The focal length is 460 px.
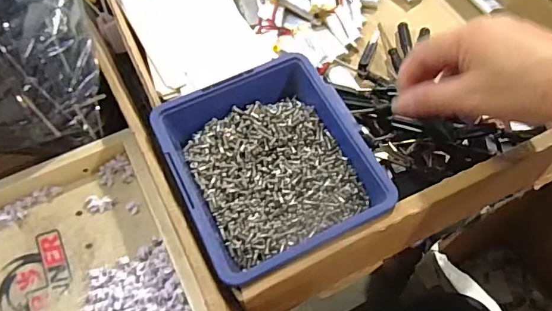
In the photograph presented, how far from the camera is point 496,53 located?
0.255 m

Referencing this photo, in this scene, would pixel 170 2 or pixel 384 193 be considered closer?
pixel 384 193

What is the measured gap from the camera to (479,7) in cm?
44.3

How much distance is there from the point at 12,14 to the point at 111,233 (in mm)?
157

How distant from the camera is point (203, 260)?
0.277 metres

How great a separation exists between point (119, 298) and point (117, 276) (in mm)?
16

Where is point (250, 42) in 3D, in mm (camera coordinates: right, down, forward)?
(-22, -100, 411)

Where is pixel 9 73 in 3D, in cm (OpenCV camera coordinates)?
(-17.1, -5.3, 31.0)

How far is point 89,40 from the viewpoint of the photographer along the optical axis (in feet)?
1.176

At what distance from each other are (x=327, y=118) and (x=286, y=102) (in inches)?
1.46

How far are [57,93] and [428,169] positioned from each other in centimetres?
28.0

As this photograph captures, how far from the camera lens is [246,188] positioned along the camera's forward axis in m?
0.325

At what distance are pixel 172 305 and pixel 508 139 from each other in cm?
27.8

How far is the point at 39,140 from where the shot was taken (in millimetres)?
350

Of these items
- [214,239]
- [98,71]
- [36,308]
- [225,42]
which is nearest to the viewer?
[214,239]

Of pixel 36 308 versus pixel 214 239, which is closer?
pixel 214 239

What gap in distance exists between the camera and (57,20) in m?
0.341

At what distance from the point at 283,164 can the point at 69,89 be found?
165 millimetres

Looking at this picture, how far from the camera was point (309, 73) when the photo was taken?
1.086 ft

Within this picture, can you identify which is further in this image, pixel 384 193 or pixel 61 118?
pixel 61 118

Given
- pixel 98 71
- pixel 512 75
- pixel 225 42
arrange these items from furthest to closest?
pixel 225 42
pixel 98 71
pixel 512 75

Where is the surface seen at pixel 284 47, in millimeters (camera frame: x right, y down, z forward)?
(8, -94, 406)

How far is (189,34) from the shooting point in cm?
42.6
